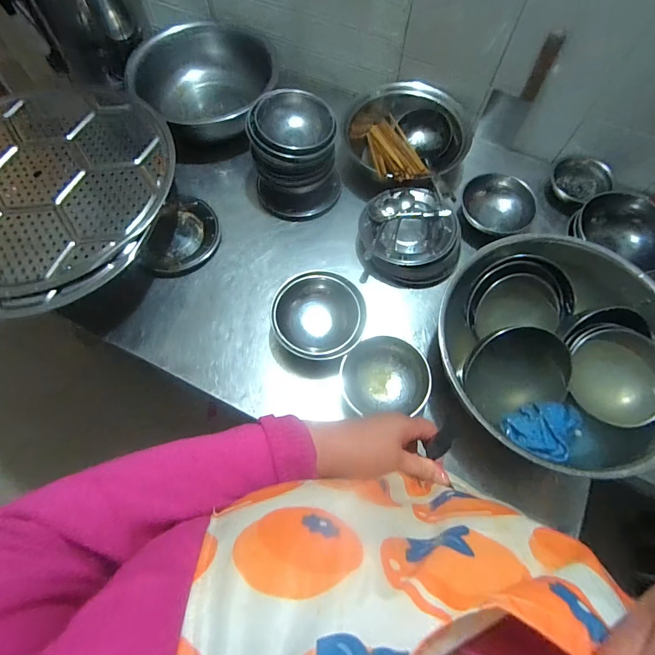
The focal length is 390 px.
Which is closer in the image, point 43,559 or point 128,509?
point 43,559

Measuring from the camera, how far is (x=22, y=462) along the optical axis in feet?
4.733

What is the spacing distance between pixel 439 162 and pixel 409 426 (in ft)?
2.264

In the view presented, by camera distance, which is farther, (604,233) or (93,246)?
(604,233)

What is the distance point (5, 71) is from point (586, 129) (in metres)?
2.142

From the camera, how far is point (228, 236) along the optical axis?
81.2 centimetres

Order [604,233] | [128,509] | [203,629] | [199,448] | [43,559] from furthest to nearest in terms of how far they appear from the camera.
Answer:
[604,233], [199,448], [128,509], [43,559], [203,629]

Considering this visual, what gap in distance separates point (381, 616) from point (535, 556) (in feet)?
0.332

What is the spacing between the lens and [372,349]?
671 millimetres

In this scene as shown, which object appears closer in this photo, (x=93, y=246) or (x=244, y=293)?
(x=93, y=246)

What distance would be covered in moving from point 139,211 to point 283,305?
30.6cm

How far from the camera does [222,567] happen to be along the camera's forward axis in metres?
0.194

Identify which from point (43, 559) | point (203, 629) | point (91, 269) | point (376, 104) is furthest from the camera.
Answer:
point (376, 104)

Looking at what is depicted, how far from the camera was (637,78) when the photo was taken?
0.706 m

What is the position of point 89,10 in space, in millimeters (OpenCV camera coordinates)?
(-514, -684, 808)

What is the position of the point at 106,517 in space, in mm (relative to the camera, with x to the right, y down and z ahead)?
(-141, 121, 250)

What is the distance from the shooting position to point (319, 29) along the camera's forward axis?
85.9 centimetres

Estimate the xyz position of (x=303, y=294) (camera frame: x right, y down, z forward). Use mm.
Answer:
(-44, -61, 696)

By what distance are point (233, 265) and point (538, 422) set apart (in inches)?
23.87

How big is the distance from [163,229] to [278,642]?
0.797m

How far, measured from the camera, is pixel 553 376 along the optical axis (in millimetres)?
628

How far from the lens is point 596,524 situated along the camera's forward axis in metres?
1.407

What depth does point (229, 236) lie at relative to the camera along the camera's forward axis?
81.2cm
